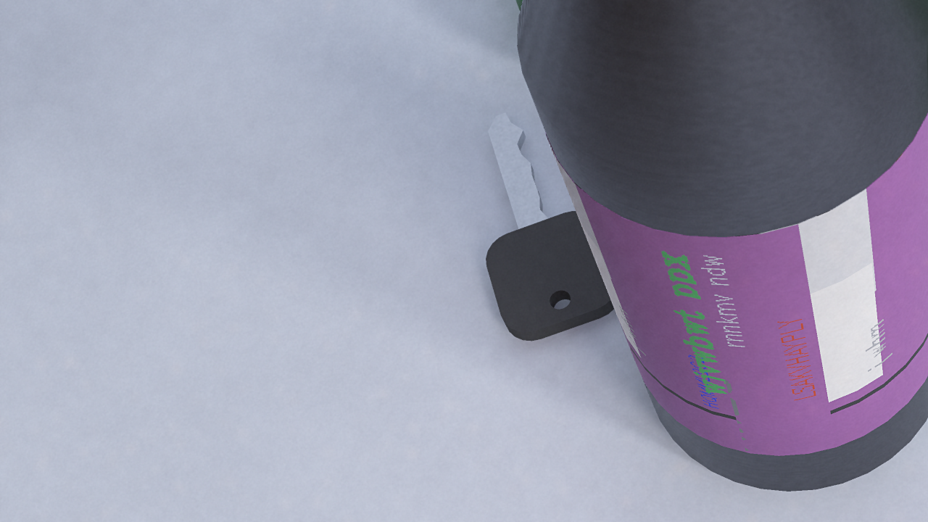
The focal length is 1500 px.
**what is distance of the key at column 539, row 254 to the camera
1: 28 cm 2: 20 cm 3: 10 cm 4: 14 cm**
1: 28 cm

**Quick one: depth of the spot at pixel column 77, row 82?
1: 55 cm 2: 35 cm 3: 22 cm**
2: 35 cm

**The spot at pixel column 829, row 337 is how far from the camera?
1: 21 cm 2: 10 cm**
1: 21 cm

**Which one is less deep in the scene, the spot at pixel column 886, row 29 or the spot at pixel column 657, row 367?
1: the spot at pixel column 657, row 367 2: the spot at pixel column 886, row 29**
2: the spot at pixel column 886, row 29

**Tell me the distance from the viewpoint to the spot at pixel column 368, row 86.
1: 116 cm 2: 32 cm 3: 17 cm 4: 61 cm**
2: 32 cm

